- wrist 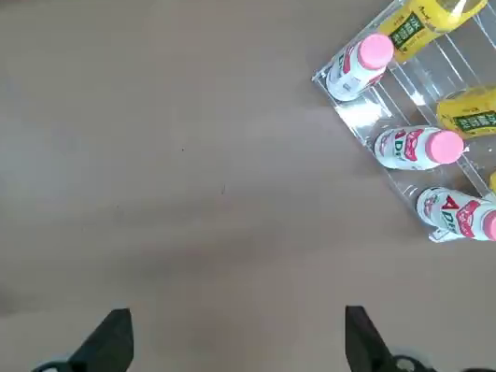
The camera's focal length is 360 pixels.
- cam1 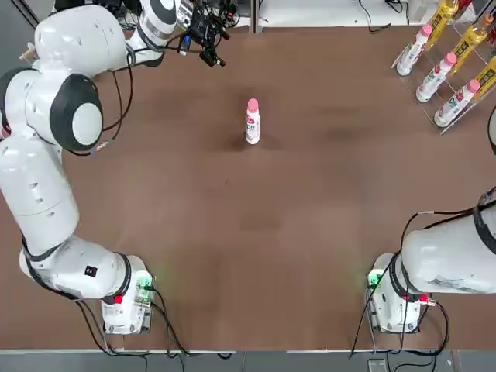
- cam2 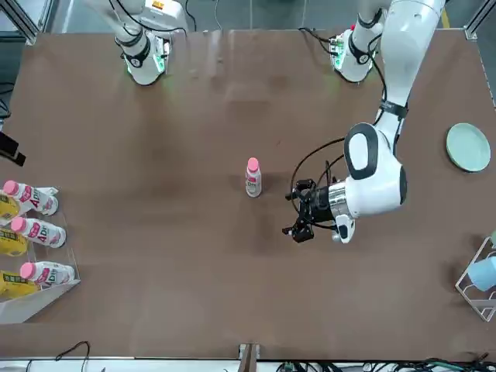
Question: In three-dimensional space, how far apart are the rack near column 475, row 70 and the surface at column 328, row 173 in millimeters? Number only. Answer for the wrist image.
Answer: 276

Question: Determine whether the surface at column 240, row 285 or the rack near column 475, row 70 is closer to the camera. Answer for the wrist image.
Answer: rack near column 475, row 70

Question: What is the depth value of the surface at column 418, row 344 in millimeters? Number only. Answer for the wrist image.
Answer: 632

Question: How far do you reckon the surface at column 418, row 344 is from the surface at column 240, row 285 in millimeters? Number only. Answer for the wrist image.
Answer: 334

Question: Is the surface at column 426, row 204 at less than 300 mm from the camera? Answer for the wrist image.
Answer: no

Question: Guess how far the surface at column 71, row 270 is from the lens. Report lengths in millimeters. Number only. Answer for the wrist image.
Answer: 668

